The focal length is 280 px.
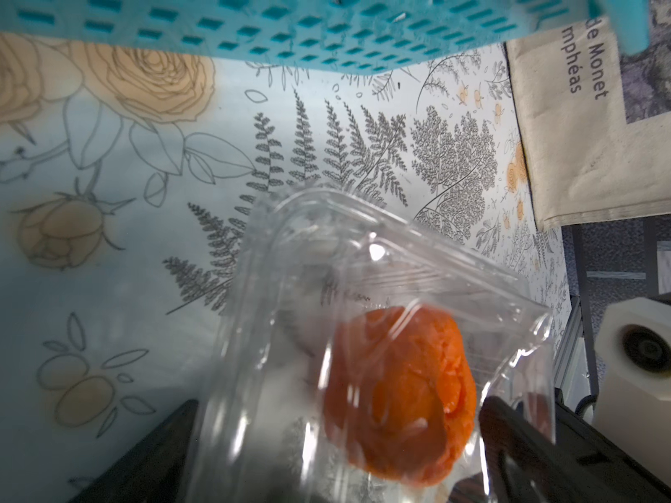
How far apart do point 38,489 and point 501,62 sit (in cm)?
40.5

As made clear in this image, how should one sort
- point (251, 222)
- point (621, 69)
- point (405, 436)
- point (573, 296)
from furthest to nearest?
point (573, 296)
point (621, 69)
point (251, 222)
point (405, 436)

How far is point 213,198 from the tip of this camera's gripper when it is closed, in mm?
82

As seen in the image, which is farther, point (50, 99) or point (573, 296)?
point (573, 296)

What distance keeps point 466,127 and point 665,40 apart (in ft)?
0.62

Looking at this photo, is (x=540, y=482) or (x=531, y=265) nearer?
(x=540, y=482)

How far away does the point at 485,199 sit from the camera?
0.26m

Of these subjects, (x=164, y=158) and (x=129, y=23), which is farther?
(x=164, y=158)

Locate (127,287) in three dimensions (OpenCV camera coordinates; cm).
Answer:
(-6.2, 1.0, 8.6)

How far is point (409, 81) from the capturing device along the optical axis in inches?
7.19

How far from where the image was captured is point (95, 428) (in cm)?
8.0

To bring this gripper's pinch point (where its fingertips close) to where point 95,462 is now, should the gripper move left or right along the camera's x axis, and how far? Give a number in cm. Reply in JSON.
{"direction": "left", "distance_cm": 6.9}

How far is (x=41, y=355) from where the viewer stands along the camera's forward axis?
0.07 meters

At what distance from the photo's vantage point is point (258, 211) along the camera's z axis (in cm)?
11.4

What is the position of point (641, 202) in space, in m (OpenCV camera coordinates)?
(0.320, -0.048, 0.292)

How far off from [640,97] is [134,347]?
1.380ft

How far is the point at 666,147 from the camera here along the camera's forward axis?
0.26 metres

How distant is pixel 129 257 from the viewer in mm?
86

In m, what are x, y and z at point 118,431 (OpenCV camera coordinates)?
(-0.064, 0.049, 0.084)

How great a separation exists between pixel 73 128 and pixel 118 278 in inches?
1.60

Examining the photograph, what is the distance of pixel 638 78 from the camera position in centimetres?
25.6

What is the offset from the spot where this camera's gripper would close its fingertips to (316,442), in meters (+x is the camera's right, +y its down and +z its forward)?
(-0.008, 0.022, 0.019)

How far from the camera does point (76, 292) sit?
79 millimetres

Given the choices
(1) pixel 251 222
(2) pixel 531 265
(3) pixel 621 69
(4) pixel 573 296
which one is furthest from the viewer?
(4) pixel 573 296

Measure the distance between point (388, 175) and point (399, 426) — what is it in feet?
0.40

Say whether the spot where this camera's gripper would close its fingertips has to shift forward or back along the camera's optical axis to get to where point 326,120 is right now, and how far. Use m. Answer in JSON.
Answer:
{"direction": "forward", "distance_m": 0.042}

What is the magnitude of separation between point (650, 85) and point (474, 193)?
0.638 feet
